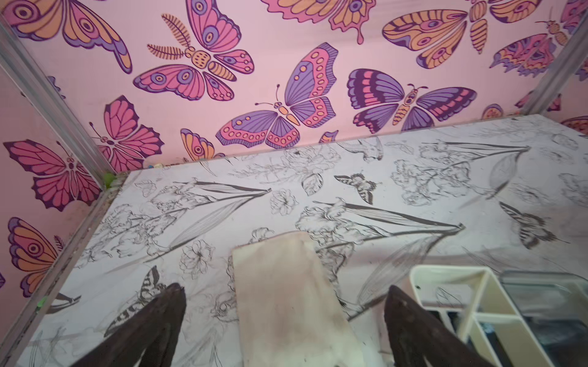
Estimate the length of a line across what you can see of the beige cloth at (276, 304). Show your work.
Actual size ~ 13.1 cm
Edges: (237, 309), (337, 298)
Size in pixels = sqrt((337 - 237)**2 + (309 - 298)**2) = 101 px
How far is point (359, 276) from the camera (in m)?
0.296
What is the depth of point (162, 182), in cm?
46.9
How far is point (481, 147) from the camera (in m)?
0.491
